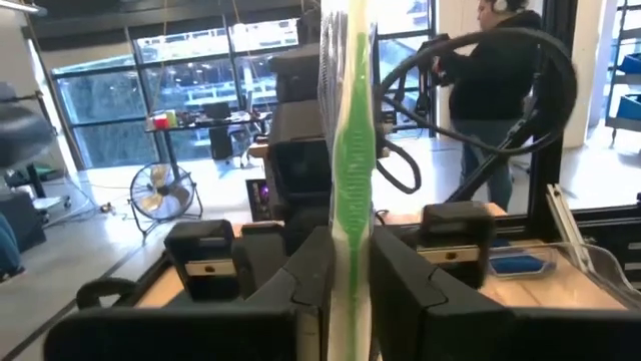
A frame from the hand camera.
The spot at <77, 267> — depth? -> Roughly 252.2 centimetres from the viewpoint.
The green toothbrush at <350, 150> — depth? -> Roughly 9.1 centimetres from the viewpoint.
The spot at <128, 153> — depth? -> Roughly 439.8 centimetres from the viewpoint.
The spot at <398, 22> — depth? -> Roughly 371.9 centimetres from the viewpoint.
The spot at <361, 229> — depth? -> Roughly 9.3 centimetres from the viewpoint.
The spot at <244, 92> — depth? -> Roughly 396.4 centimetres from the viewpoint.
